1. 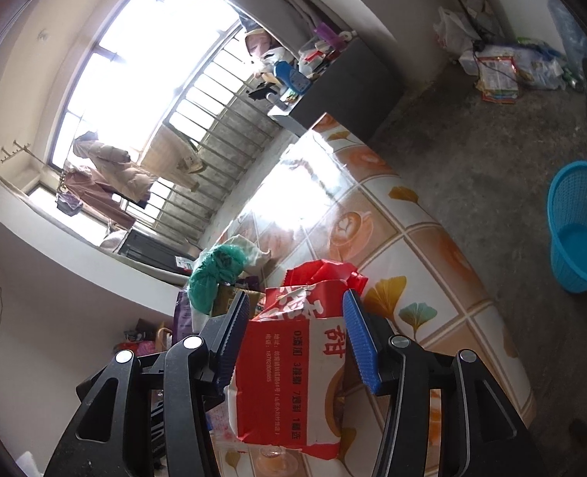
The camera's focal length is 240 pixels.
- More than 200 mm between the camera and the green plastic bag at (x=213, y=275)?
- Yes.
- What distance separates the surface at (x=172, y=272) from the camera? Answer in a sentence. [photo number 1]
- It's 1734 mm away.
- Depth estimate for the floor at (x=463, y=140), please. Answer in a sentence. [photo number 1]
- That's 648 mm.
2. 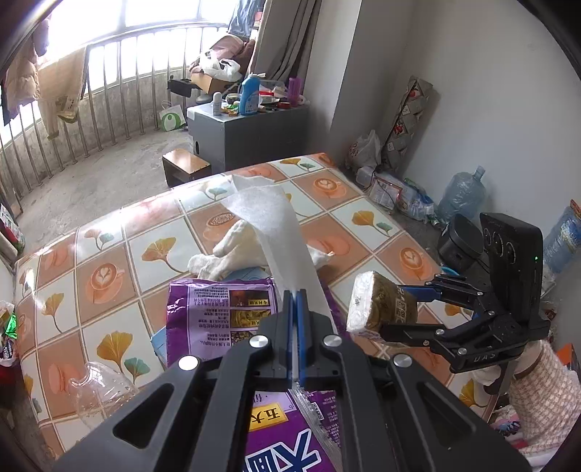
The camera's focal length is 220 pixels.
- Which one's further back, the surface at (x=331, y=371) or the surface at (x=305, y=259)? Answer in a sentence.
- The surface at (x=305, y=259) is further away.
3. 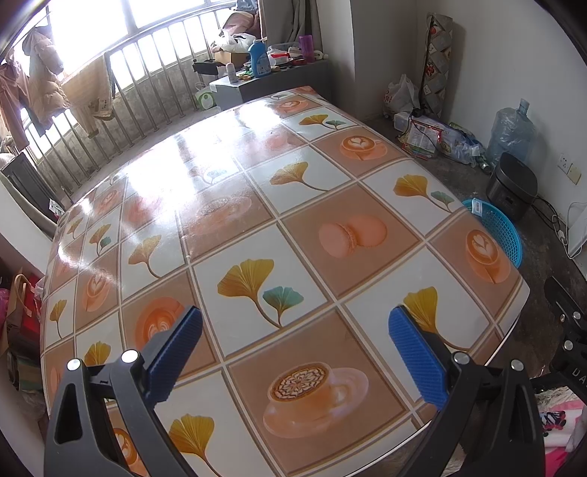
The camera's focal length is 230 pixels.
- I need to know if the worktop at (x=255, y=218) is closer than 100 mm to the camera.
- No.
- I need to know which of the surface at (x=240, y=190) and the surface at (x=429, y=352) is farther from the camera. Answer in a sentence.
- That would be the surface at (x=240, y=190).
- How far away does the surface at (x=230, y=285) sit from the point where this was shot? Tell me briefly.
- Approximately 189 mm.
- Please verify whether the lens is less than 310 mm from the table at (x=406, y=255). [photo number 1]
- Yes.
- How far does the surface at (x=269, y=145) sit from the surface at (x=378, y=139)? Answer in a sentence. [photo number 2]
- That's roughly 766 mm.
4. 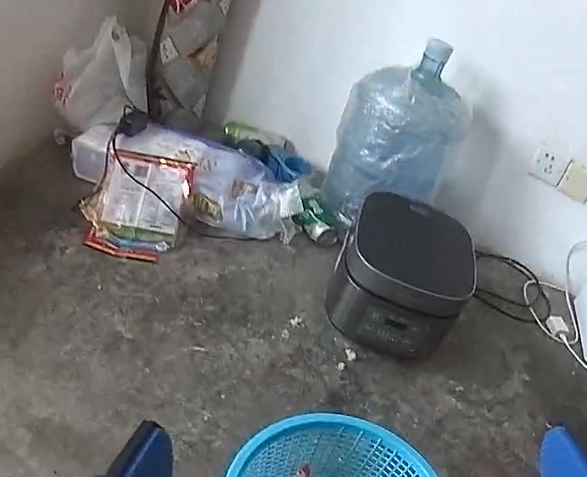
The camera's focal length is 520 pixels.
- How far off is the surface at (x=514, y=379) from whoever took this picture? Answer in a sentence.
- I'd say 995 mm.
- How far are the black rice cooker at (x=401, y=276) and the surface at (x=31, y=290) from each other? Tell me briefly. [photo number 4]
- Estimated: 657 mm.
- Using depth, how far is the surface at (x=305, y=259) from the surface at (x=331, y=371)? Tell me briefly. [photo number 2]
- Approximately 76 mm.
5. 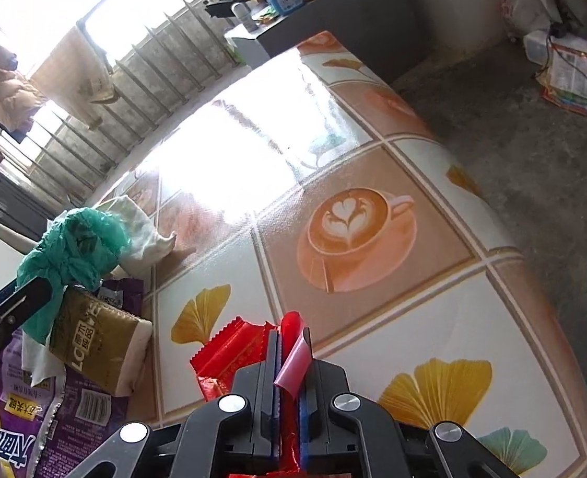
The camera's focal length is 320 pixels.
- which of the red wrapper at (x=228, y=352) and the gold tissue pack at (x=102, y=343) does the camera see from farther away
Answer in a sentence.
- My answer is the gold tissue pack.
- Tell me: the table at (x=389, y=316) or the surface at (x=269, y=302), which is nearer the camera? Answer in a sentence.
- The table at (x=389, y=316) is nearer the lens.
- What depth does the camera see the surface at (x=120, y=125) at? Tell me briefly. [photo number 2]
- 1361 mm from the camera.
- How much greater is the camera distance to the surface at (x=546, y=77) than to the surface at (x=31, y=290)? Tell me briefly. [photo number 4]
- Around 221 mm, I think.
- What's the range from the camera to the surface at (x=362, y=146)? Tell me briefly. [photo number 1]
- Depth: 353 mm.
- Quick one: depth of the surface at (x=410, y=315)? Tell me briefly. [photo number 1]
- About 167 mm.
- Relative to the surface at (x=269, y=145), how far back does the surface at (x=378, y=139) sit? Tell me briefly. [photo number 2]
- Close to 256 mm.
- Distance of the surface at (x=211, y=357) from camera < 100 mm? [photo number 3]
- No.
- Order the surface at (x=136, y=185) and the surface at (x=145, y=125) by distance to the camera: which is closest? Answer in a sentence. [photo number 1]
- That would be the surface at (x=136, y=185).
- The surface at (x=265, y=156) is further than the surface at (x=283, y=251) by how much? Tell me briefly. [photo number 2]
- 947 mm farther.
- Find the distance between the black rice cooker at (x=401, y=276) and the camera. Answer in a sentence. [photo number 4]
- It's roughly 845 mm from the lens.
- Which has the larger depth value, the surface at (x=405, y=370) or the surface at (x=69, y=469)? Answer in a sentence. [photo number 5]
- The surface at (x=69, y=469) is farther.
